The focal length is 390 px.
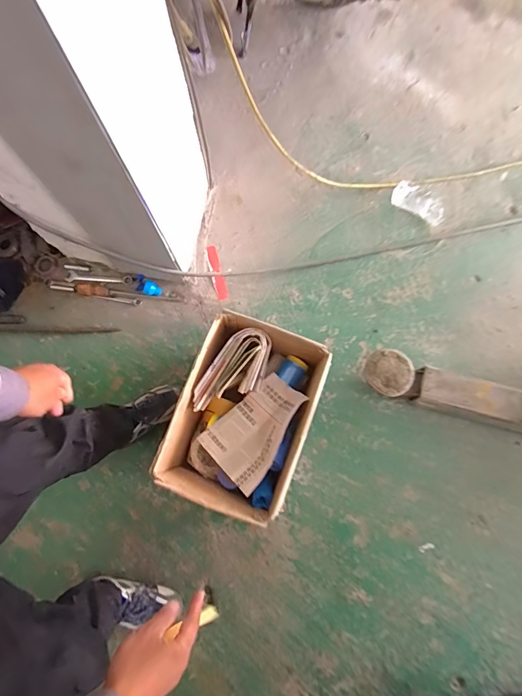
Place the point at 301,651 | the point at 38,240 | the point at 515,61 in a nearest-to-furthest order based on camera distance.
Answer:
the point at 301,651 → the point at 38,240 → the point at 515,61

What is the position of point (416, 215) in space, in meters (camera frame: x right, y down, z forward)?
(0.522, -0.445, 1.303)

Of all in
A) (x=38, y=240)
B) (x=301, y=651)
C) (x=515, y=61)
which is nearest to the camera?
(x=301, y=651)

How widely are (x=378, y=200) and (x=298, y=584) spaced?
1222mm

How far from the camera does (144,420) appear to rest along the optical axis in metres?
1.09

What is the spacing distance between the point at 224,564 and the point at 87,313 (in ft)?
2.81

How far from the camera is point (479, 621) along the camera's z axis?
106.1cm

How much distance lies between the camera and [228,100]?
4.744 feet

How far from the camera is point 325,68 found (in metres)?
1.48

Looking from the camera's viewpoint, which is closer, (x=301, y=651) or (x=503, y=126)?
(x=301, y=651)

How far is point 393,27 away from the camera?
4.914 feet

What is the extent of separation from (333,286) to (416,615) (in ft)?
3.18

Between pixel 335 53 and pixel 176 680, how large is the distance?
6.143 ft

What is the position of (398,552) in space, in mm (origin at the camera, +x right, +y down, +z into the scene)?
(388, 574, 1094)

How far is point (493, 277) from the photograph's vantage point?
1260 mm

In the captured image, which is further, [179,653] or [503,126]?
[503,126]

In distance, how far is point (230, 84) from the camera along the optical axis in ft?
4.75

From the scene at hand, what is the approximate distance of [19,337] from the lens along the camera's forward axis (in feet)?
4.06

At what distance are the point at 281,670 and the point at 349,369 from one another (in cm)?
83.4

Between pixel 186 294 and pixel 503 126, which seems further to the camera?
pixel 503 126

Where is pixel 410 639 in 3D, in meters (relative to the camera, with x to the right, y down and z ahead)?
(0.402, 0.782, 1.045)

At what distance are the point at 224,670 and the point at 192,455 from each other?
0.57 meters

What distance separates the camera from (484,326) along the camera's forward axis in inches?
48.59
